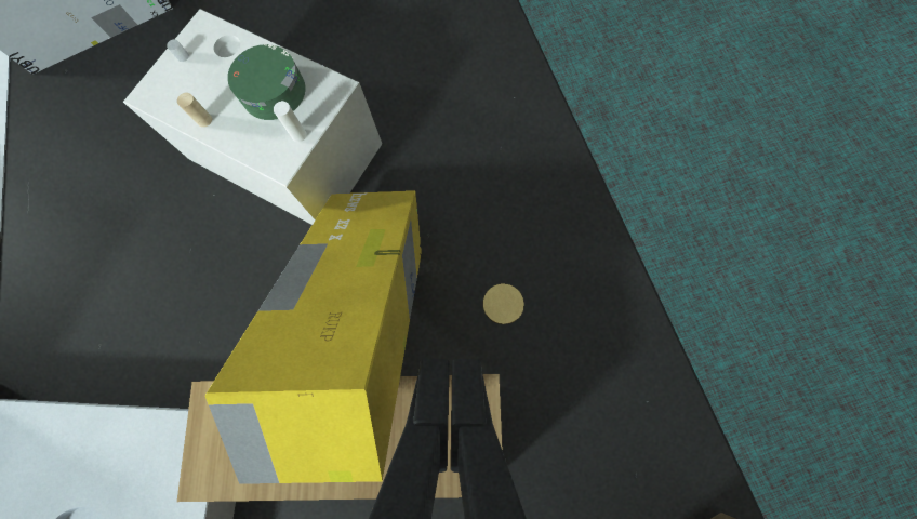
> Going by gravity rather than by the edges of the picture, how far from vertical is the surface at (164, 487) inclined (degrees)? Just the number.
90
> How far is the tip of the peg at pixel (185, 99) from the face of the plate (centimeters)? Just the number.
1.7
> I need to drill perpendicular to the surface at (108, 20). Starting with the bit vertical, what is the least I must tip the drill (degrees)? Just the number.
90
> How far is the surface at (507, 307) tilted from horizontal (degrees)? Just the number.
0
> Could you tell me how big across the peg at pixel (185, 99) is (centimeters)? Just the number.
0.7
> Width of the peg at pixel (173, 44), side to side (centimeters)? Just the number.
0.6
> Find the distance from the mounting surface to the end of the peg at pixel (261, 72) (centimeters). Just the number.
1.4
